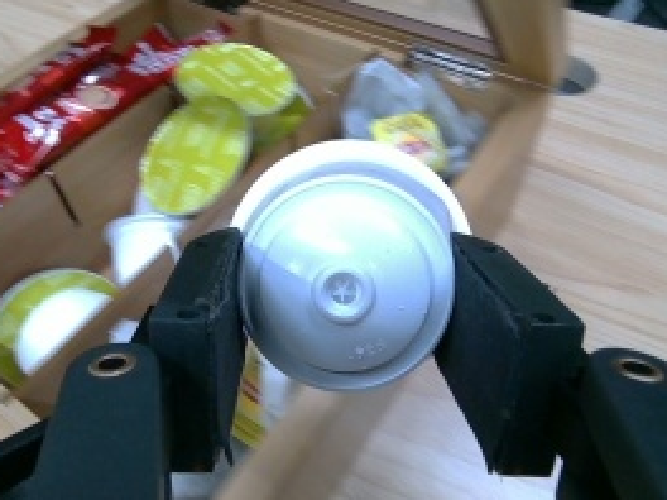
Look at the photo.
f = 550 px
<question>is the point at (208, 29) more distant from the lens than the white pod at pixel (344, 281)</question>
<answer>yes</answer>
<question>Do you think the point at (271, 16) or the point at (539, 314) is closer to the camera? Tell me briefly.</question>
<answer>The nearer one is the point at (539, 314).</answer>
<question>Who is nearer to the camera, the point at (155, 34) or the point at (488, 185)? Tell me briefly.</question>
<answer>Closer: the point at (488, 185)</answer>
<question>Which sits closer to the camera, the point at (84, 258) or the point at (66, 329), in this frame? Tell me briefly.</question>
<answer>The point at (66, 329), I think.</answer>
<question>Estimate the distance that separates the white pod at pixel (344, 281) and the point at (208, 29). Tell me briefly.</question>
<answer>The distance is about 10.1 in.</answer>
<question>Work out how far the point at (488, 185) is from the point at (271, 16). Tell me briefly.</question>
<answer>approx 6.0 in</answer>
